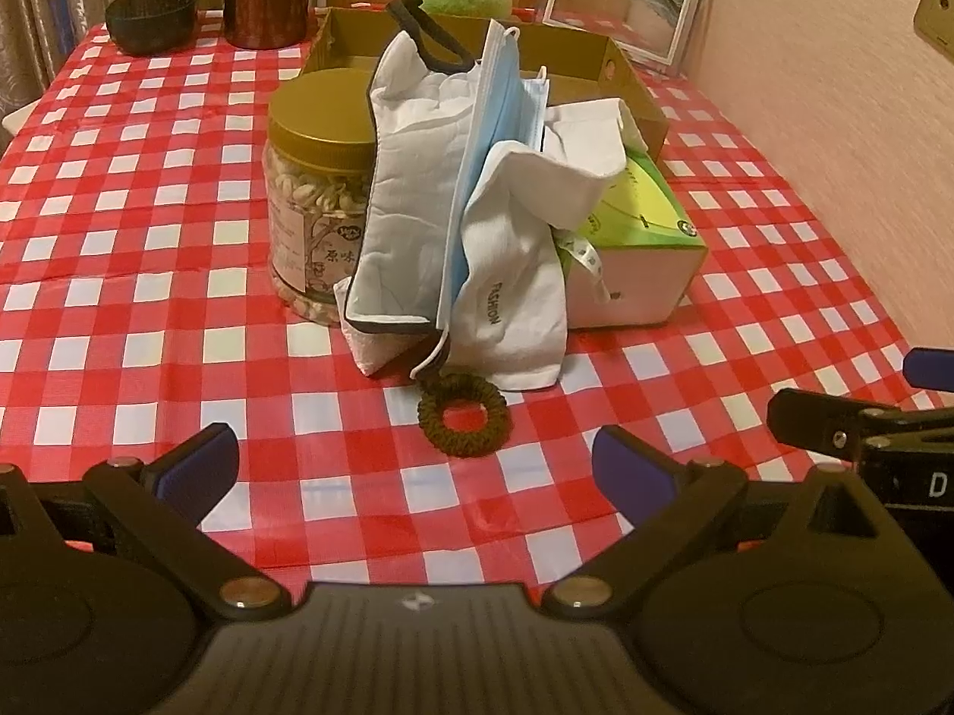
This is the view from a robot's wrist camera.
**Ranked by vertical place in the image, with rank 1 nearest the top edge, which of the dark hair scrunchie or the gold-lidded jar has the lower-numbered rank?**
The gold-lidded jar

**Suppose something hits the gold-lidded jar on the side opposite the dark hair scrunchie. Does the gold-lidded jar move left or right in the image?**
Right

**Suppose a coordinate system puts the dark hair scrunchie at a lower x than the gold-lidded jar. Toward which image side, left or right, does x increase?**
Left

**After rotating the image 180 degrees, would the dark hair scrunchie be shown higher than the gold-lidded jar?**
Yes

